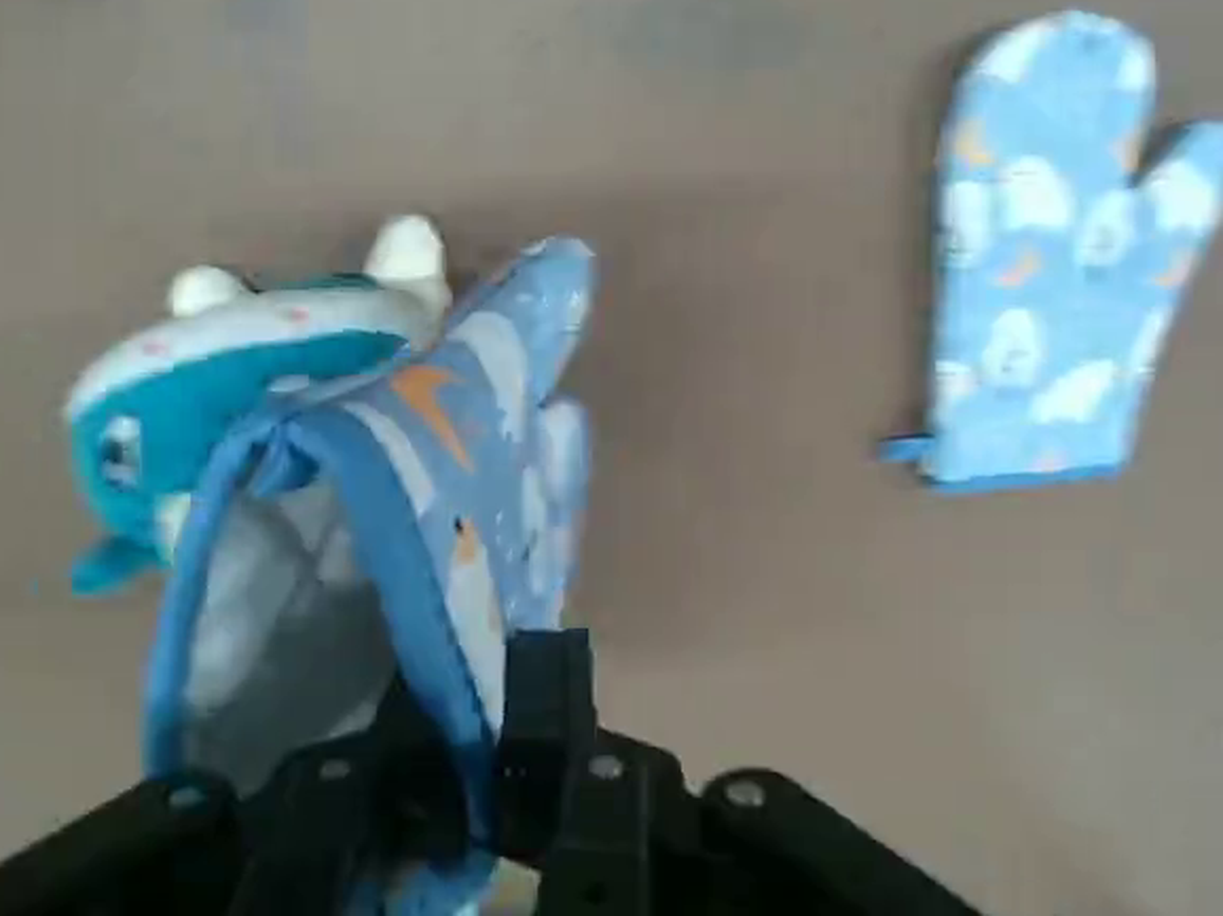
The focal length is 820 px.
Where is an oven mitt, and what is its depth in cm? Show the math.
Pixel: (1069, 248)
Opposite edges: (1022, 484), (1109, 19)
Span in pixels = √((1109 - 1022)² + (484 - 19)²) = 473 px
True span ≈ 25.7 cm
Depth = focal length × true span / span in pixels = 820 × 25.7 / 473 = 44.6 cm
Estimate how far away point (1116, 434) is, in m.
0.495
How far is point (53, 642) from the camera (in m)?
0.483
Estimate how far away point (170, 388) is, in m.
0.270
